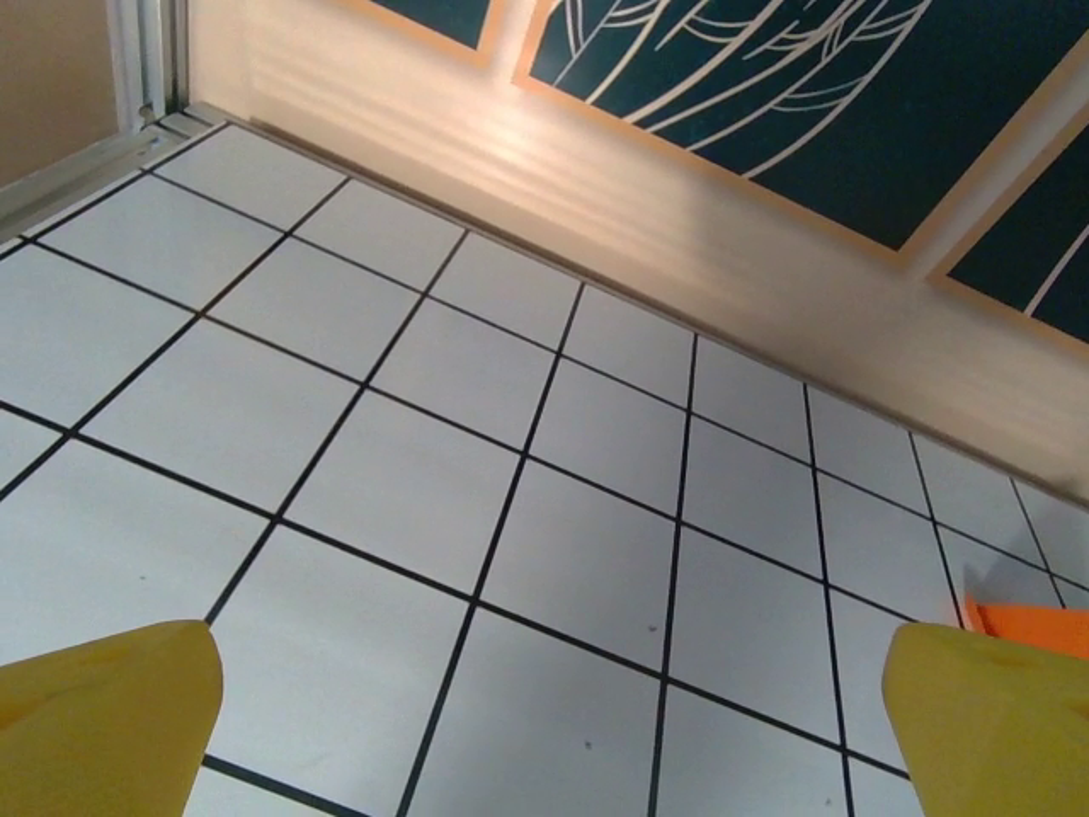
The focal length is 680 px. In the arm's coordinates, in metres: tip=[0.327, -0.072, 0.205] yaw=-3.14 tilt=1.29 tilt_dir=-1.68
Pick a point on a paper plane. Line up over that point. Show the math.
Paper plane: pixel (1030, 625)
Where the gripper would land: below the image
Gap right in the image: about 0.375 m
Gap up in the image: about 0.158 m
Image right, in the arm's axes = (cos(yaw), sin(yaw)) = (cos(-3.14), sin(-3.14)) = (-1.000, -0.002)
Image up, in the arm's axes = (-sin(yaw), cos(yaw)) = (0.002, -1.000)
Move = gap right * image right + gap up * image up = 0.375 * (-1.000, -0.002) + 0.158 * (0.002, -1.000) = (-0.375, -0.159) m
Goal = tip + move = (0.327, -0.072) + (-0.375, -0.159) = (-0.048, -0.231) m
Distance to move = sqrt((-0.375)^2 + (-0.159)^2) = 0.407 m
Lined up to begin with (within 0.02 m)? 0.407 >= 0.02, so no
